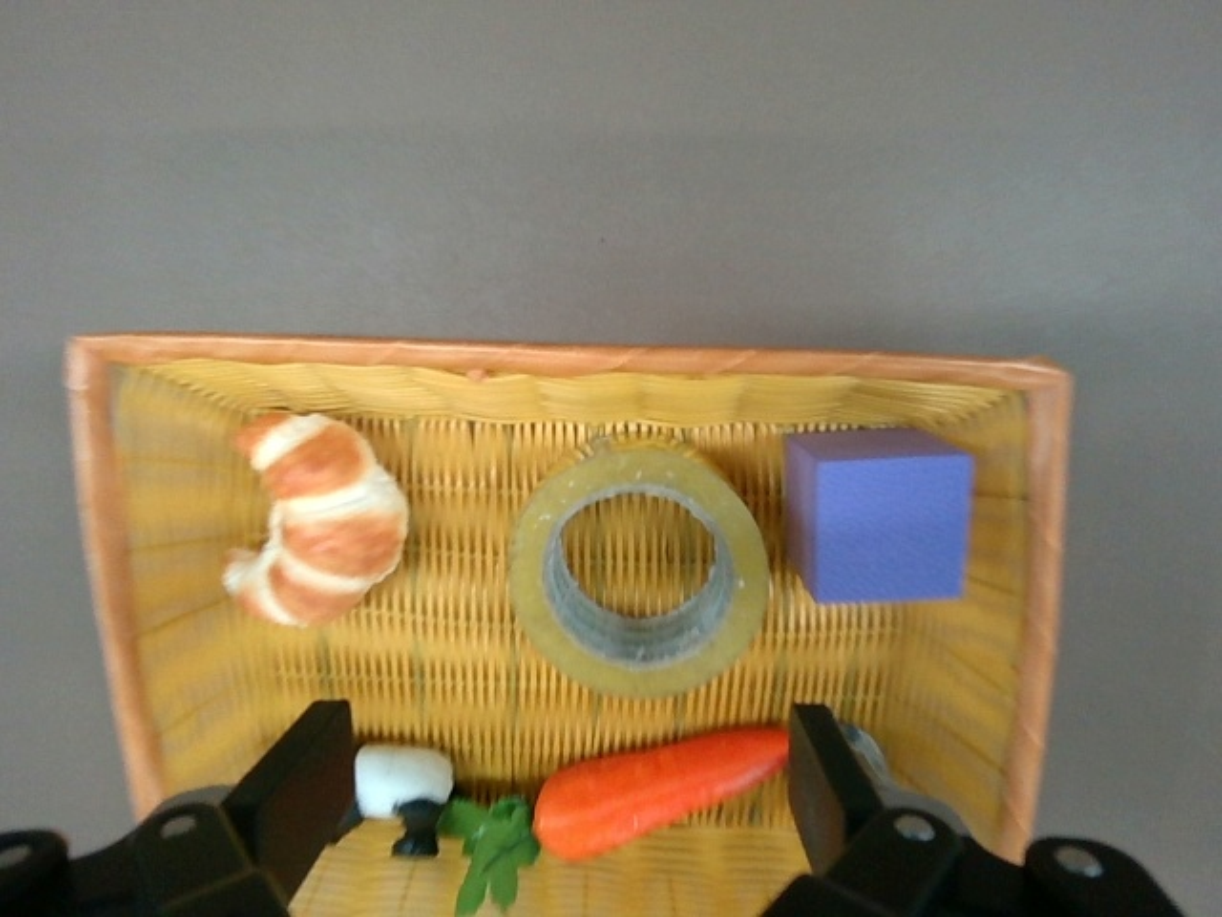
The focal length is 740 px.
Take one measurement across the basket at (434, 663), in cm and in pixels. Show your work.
True size: about 39.7 cm
Edge pixels: (90, 565), (1057, 610)
Size in pixels = sqrt((1057 - 90)^2 + (610 - 565)^2) = 968 px
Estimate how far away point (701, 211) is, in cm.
33.5
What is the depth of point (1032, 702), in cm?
30.7
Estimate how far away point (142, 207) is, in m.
0.339
